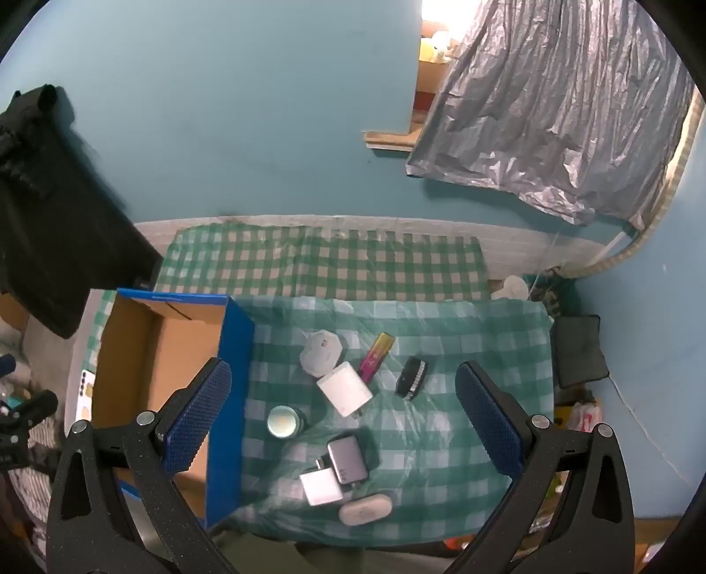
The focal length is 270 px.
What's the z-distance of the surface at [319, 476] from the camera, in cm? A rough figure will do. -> It's 29 centimeters away.
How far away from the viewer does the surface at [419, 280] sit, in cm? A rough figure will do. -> I'd estimate 82 centimeters.
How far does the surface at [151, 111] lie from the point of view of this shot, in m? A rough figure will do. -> I'd estimate 0.47 meters.
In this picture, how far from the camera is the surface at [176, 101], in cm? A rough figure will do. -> Estimated at 47 centimeters.
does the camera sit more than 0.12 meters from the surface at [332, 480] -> Yes
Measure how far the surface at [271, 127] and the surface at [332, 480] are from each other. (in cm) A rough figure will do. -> Approximately 71 centimeters.
